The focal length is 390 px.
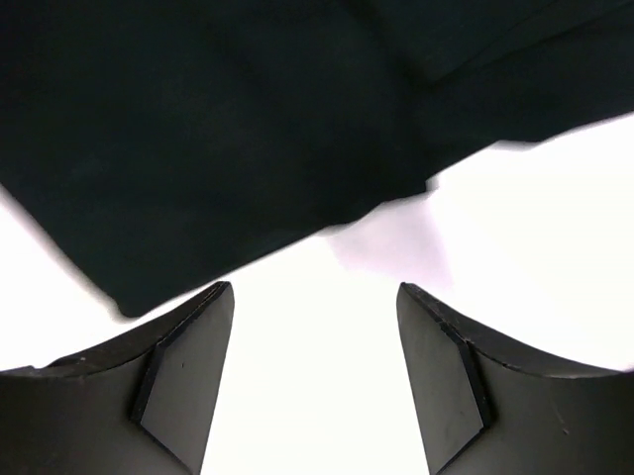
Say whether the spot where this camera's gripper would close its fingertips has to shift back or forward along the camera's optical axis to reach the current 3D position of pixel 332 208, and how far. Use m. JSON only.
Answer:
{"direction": "forward", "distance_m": 0.069}

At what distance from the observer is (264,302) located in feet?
0.803

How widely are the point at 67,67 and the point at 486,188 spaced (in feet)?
0.747

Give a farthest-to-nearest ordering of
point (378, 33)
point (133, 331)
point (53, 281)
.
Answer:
point (53, 281) → point (378, 33) → point (133, 331)

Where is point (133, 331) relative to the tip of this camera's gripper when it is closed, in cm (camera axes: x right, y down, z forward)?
(-4.5, 0.3, -5.3)

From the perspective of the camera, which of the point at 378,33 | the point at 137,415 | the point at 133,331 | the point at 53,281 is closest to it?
the point at 137,415

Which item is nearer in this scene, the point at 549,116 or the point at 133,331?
the point at 133,331

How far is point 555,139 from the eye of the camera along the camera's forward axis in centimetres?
20.8

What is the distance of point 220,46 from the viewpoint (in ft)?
0.618

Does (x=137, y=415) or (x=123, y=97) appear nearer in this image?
(x=137, y=415)

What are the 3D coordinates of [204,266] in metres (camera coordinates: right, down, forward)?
(-0.064, 0.018, 0.230)

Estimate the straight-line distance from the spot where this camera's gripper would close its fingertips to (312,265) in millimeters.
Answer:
86

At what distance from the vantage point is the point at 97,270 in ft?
0.757

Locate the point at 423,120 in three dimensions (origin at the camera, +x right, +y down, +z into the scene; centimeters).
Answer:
(5.6, -5.9, 20.0)

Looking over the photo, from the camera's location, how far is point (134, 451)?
7.1 centimetres

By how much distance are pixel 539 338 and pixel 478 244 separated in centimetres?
8.3

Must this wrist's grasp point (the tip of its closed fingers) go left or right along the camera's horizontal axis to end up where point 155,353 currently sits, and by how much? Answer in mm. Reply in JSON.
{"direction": "left", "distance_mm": 33}

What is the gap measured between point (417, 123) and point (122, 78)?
0.151 m

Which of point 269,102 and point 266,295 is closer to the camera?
point 269,102

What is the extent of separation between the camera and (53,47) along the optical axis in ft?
0.617

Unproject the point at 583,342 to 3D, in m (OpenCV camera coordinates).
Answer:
(0.178, 0.071, 0.254)

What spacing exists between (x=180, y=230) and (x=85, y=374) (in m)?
0.168

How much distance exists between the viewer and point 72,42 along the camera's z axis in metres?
0.187

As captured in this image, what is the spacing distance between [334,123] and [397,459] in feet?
0.824

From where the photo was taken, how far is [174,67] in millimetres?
191

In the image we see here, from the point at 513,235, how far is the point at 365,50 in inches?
5.29

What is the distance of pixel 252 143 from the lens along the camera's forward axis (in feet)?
0.669
